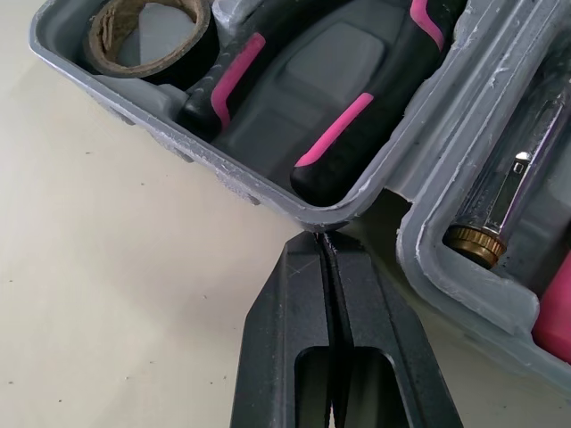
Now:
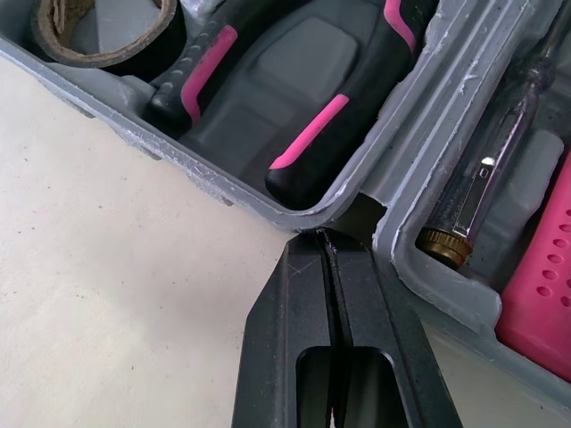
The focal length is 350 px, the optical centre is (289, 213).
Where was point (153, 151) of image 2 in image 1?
moved
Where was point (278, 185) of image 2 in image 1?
moved
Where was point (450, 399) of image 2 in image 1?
on the gripper
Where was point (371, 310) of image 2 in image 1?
on the gripper
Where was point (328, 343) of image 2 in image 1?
on the gripper
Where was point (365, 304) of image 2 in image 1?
on the gripper
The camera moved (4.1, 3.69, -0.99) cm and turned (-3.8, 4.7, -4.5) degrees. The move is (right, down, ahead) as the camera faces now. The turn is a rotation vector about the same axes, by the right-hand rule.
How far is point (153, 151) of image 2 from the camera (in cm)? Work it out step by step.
In image 1: it moved, so can't triangulate
Depth ~ 9.2 cm
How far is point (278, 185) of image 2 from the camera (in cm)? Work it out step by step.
In image 1: it moved, so can't triangulate
Depth ~ 8.5 cm
